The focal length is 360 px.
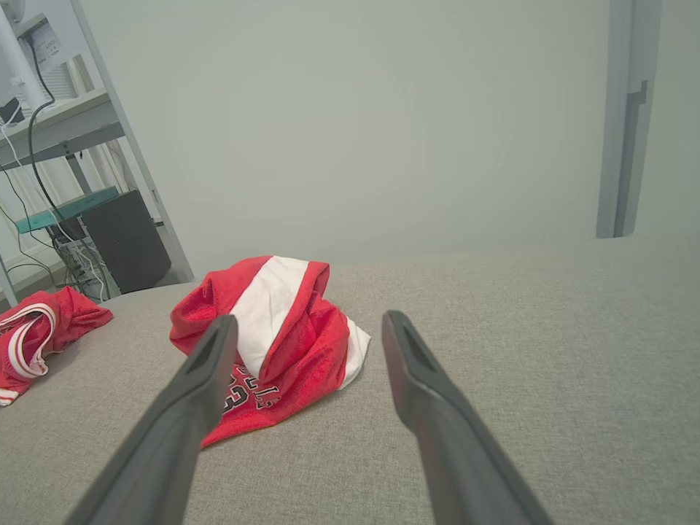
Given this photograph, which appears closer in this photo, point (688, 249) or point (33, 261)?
point (688, 249)

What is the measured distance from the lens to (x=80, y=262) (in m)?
1.404

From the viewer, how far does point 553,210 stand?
72.0 centimetres

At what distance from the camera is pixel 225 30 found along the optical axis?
0.695m

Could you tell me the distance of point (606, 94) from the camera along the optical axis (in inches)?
24.83

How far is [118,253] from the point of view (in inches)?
59.27

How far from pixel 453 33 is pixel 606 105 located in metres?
0.270

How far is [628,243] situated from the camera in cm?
42.5

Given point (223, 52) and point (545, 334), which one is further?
point (223, 52)

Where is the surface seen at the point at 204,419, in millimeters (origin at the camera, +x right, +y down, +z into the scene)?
(-32, 35, 74)

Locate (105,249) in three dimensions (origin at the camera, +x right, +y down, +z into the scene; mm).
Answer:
(-1032, -57, 1419)

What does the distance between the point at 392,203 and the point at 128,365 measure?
575 millimetres

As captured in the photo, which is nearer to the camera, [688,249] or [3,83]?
[688,249]

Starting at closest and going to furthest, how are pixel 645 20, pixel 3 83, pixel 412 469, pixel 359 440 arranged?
pixel 412 469 < pixel 359 440 < pixel 645 20 < pixel 3 83

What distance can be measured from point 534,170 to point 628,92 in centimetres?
16.7

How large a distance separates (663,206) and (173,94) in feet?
3.148

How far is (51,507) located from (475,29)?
2.636ft

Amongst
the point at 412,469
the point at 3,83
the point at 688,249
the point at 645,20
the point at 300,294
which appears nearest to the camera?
the point at 412,469

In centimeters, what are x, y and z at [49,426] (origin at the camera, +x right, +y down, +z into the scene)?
(-28.7, 15.6, 29.8)

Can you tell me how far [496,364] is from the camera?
27.2 centimetres

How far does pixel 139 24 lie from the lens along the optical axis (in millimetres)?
717

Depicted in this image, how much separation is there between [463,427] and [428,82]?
701mm

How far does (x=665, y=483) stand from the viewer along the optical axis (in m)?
0.182
